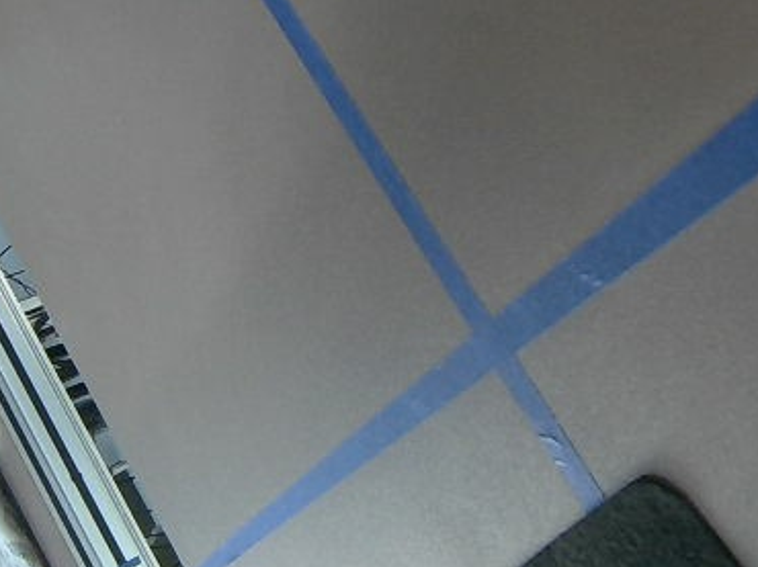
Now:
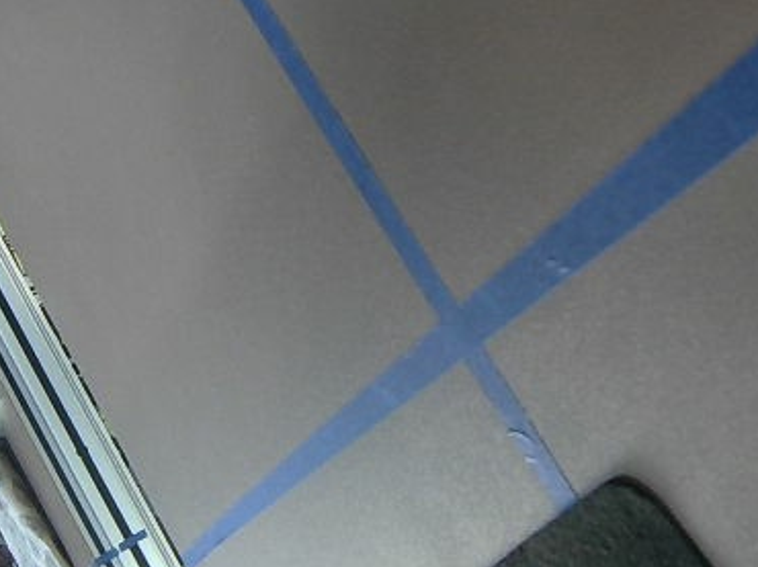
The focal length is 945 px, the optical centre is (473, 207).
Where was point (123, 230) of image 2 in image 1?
[148, 252]
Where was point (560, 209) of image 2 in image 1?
[594, 227]
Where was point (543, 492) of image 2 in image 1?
[572, 493]
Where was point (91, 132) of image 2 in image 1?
[118, 157]
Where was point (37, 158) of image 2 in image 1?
[58, 183]
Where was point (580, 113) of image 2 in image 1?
[616, 139]
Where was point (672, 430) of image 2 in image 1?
[698, 429]
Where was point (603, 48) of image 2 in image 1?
[639, 81]
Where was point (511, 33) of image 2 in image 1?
[552, 67]
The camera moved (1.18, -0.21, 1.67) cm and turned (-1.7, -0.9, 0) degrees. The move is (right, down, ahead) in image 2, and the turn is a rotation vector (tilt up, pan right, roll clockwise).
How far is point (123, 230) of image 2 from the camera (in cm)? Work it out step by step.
In image 1: (148, 252)
Lens distortion: small
Without the rotation = (148, 252) rotated by (1.7, 0.9, 0) degrees = (165, 224)
Parallax in x = 165 − 123 = 42 px
Pixels from centre = 165 − 473 = -308 px
Depth = (focal length × move right − pixels from centre × move ahead) ÷ parallax = (945 × 1.18 − (-308) × 1.67) ÷ 42 = (1115.1 − (-514.36)) ÷ 42 = 1629.46 ÷ 42 = 38.8 cm
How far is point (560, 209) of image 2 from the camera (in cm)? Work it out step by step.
In image 1: (594, 227)
Lens distortion: small
Without the rotation = (594, 227) rotated by (1.7, 0.9, 0) degrees = (609, 199)
Parallax in x = 609 − 560 = 49 px
Pixels from centre = 609 − 473 = 136 px
Depth = (focal length × move right − pixels from centre × move ahead) ÷ parallax = (945 × 1.18 − 136 × 1.67) ÷ 49 = (1115.1 − 227.12) ÷ 49 = 887.98 ÷ 49 = 18.1 cm
